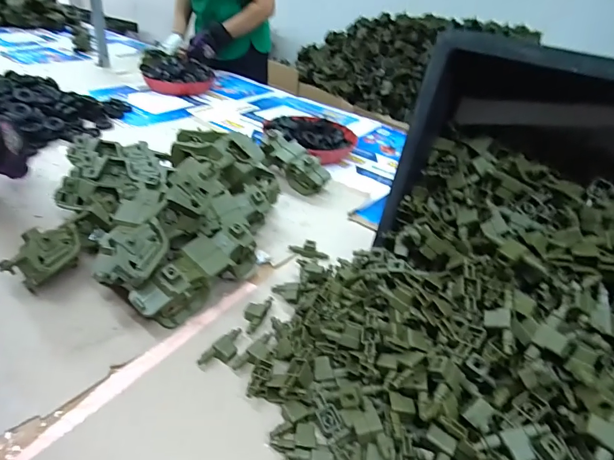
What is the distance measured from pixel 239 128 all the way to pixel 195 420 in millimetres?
879

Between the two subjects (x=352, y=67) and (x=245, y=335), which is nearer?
(x=245, y=335)

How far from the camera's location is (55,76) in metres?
1.365

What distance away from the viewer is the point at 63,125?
0.930 m

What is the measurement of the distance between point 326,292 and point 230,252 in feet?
0.467

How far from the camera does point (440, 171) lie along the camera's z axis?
540 mm

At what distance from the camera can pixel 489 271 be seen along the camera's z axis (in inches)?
18.56

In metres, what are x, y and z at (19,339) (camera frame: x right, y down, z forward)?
(-0.350, 0.133, 0.457)

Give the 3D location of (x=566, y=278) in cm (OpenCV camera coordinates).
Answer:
(26.8, 5.1, 42.7)

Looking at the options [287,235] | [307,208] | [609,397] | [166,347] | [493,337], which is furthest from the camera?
[307,208]

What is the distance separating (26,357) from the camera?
0.434 m

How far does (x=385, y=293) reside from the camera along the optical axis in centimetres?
47.9

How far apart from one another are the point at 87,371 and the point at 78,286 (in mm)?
159

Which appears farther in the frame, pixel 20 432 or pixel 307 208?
pixel 307 208

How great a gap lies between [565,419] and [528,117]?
1.138ft

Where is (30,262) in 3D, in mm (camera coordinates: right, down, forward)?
(-360, 43, 492)

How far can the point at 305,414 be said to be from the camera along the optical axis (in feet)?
1.364

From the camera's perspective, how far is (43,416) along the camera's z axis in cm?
38.4

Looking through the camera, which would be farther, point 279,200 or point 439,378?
point 279,200

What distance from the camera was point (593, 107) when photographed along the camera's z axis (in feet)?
1.670

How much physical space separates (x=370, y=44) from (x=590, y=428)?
8.680ft

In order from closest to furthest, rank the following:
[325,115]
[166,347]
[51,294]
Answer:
[166,347] < [51,294] < [325,115]

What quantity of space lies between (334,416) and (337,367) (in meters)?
0.057
